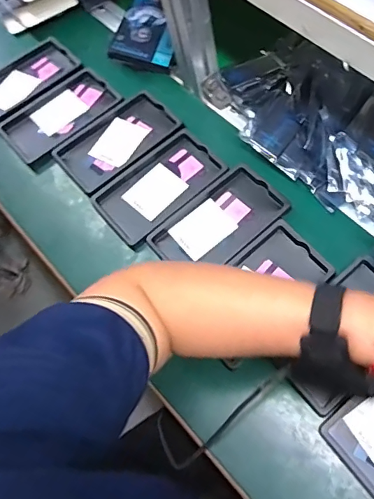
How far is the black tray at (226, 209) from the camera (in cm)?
56.4
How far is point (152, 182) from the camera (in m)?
0.58
